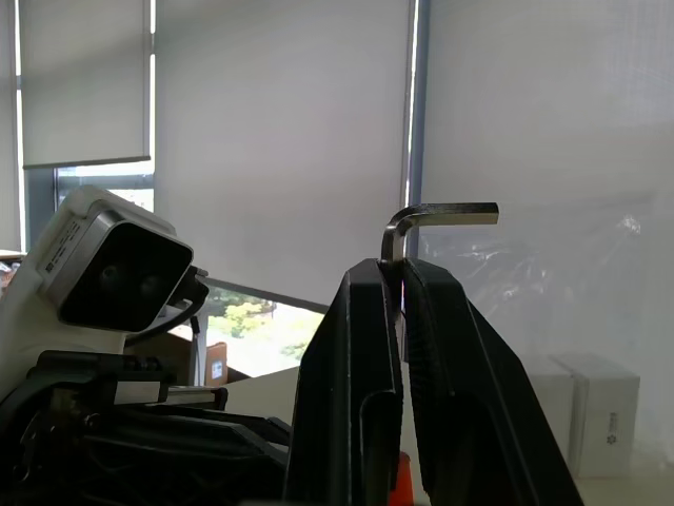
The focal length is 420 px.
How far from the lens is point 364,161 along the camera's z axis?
2.840 ft

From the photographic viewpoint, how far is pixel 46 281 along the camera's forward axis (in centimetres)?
13.2

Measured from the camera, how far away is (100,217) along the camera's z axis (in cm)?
13.2

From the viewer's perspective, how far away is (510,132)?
706mm

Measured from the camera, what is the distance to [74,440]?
0.115 meters

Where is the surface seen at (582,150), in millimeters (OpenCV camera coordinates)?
(383, -156, 626)

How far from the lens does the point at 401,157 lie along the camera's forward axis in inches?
32.53

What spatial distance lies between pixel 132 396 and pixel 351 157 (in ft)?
2.598

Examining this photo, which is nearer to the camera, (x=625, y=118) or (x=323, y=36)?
(x=625, y=118)

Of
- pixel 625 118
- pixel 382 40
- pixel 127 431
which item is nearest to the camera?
pixel 127 431

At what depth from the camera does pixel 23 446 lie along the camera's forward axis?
0.387ft

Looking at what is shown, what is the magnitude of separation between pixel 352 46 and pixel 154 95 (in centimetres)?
69.1

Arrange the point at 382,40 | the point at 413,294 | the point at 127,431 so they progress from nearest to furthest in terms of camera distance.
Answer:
the point at 413,294
the point at 127,431
the point at 382,40

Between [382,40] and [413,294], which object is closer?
[413,294]

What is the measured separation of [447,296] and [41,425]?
0.120m

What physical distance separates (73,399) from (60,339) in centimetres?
2.5

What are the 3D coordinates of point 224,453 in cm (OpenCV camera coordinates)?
(-2.8, 5.2, 10.7)

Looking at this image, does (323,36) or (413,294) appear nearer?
(413,294)

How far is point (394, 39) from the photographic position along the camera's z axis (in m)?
0.816

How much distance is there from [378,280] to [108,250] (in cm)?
9.5

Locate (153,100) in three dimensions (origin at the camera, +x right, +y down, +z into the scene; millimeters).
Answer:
(-539, -460, 1247)

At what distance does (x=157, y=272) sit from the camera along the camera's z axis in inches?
5.73
